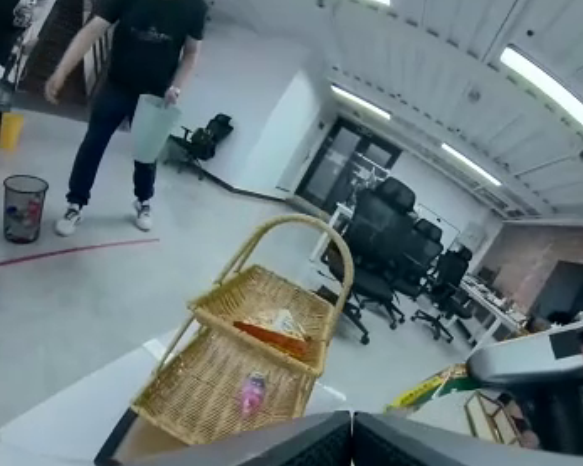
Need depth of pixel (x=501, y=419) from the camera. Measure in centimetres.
107
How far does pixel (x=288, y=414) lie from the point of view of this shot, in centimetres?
35
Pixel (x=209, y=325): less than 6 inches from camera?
Nope
